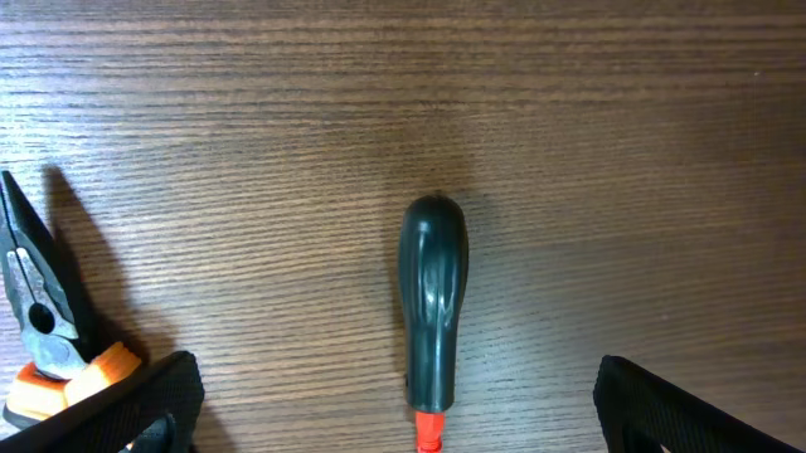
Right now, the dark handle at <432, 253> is four centimetres from the gripper tips.
